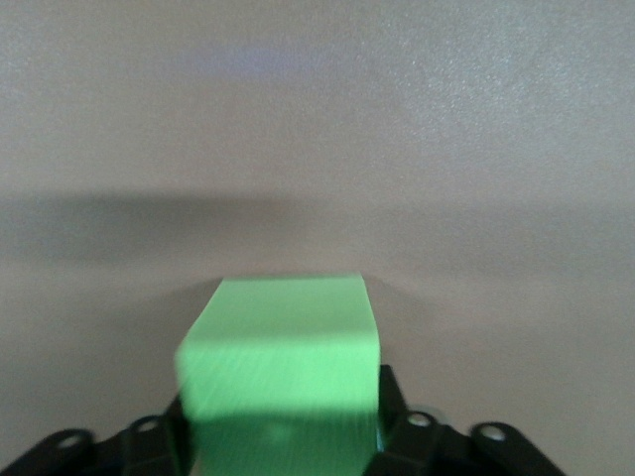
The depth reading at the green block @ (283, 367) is 11.5 centimetres.
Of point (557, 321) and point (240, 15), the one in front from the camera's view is point (240, 15).
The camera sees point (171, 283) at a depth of 17.5 centimetres.
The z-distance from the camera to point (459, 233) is 17.0 centimetres.
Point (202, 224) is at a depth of 17.0 centimetres.
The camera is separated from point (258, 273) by 17.4 centimetres.
